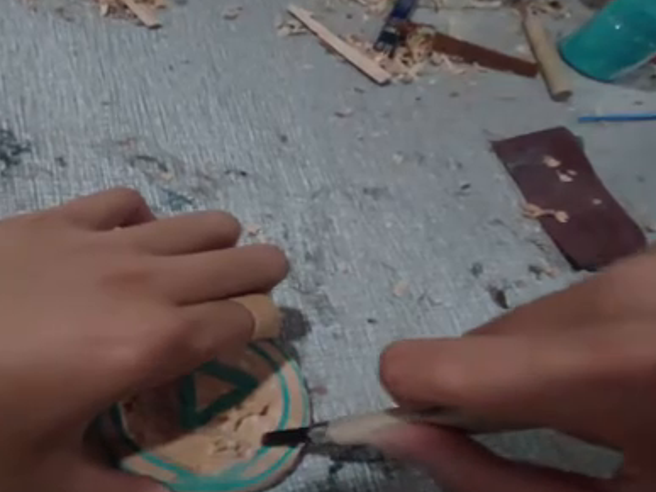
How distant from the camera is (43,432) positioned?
11.2 centimetres

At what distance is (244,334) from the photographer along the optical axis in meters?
0.151

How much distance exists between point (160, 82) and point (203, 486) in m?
0.246

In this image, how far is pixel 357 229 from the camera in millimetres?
277

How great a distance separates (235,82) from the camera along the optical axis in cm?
30.0

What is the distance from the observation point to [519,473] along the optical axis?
124 mm

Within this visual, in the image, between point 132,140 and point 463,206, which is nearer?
point 132,140

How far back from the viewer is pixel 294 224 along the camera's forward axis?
0.856 feet

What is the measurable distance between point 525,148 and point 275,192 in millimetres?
177

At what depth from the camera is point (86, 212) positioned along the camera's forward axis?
0.157 metres

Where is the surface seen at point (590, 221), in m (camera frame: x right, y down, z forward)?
(0.141, -0.017, 0.345)

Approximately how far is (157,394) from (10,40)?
23.5cm

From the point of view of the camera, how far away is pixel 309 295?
243 mm

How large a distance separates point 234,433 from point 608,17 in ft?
1.489

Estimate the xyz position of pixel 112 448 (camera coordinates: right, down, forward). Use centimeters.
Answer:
(-6.7, 8.4, 15.7)

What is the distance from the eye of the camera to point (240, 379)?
0.189m

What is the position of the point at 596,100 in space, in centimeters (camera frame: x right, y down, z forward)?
(18.4, -13.6, 44.9)

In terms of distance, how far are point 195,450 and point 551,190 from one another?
0.918ft

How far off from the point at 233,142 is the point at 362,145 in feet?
0.249
